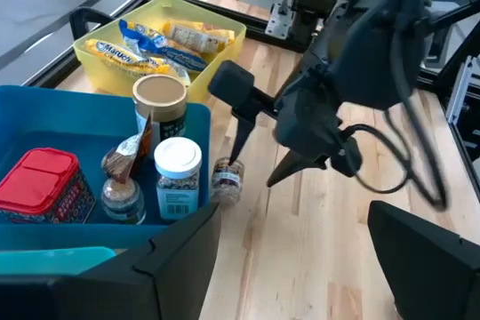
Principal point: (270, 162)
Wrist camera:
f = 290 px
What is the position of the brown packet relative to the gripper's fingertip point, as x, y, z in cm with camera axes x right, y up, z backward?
[-16.8, 2.1, -19.5]

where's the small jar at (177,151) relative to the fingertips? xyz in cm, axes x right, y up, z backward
[-10.1, 3.0, -17.3]

